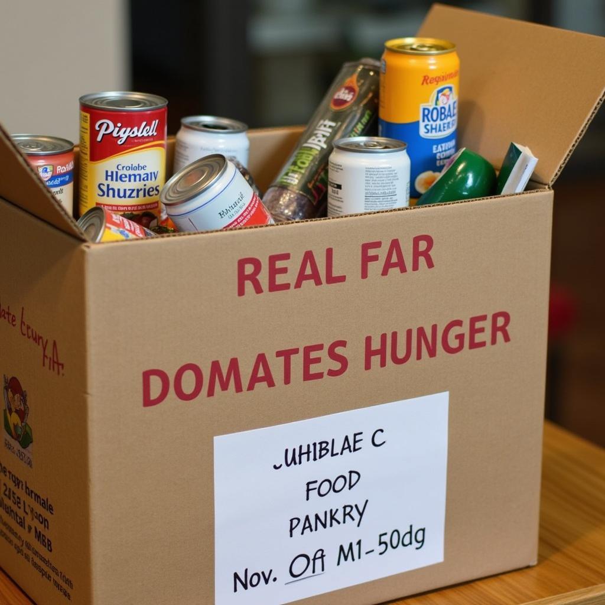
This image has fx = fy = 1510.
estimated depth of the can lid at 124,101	1.28 metres
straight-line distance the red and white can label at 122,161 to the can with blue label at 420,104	0.27 metres
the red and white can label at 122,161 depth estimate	1.26 metres
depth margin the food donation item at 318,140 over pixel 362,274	0.20 metres
